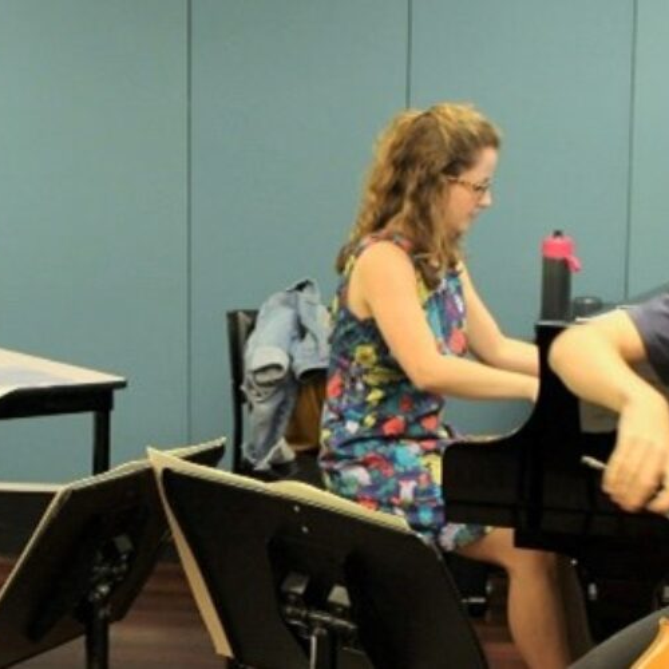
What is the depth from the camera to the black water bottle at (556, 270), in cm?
485.9
